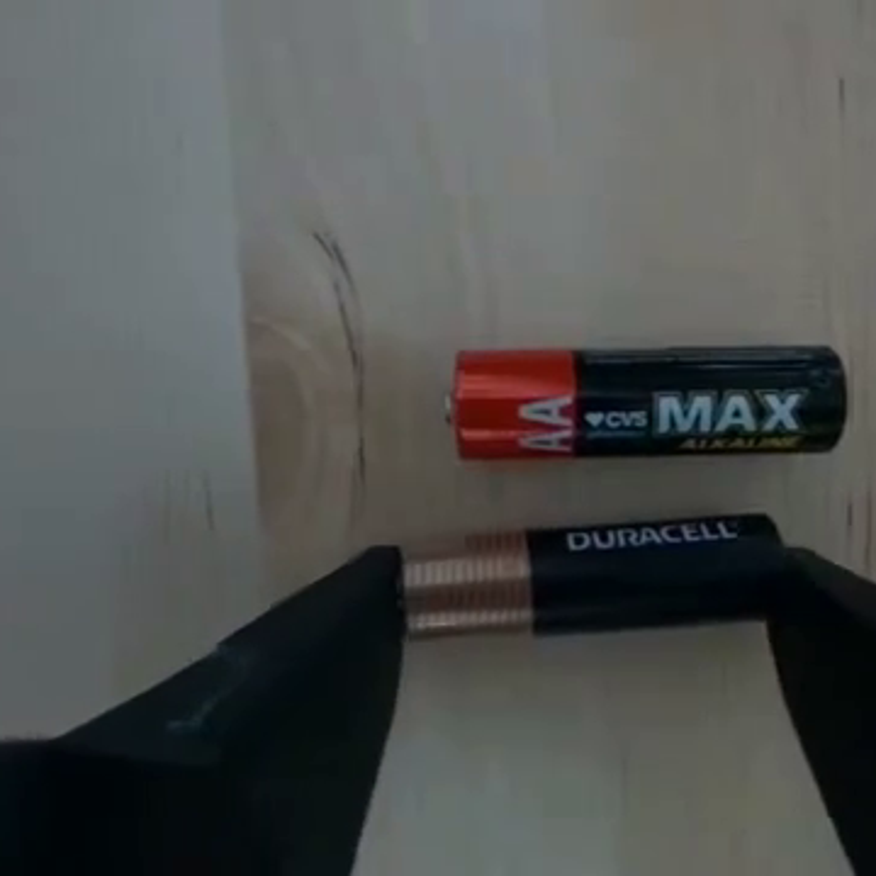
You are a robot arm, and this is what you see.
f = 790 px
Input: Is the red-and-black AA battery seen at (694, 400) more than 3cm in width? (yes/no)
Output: No
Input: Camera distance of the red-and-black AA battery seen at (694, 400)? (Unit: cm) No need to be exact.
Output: 10cm
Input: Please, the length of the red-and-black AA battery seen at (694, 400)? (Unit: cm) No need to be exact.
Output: 5cm
